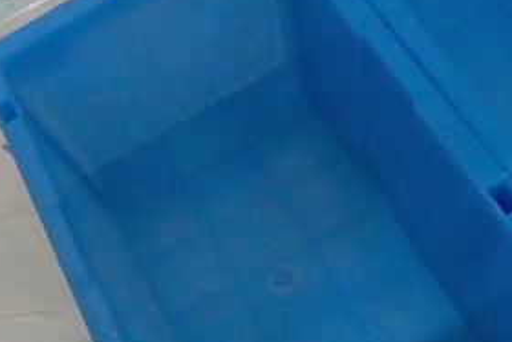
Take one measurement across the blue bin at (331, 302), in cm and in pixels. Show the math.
Real size ~ 15.0 cm
Edge pixels: (87, 323), (464, 124)
Size in pixels = sqrt((464 - 87)**2 + (323 - 124)**2) = 426 px
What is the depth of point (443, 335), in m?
0.33
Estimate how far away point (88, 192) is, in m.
0.36
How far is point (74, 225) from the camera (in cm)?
28.4
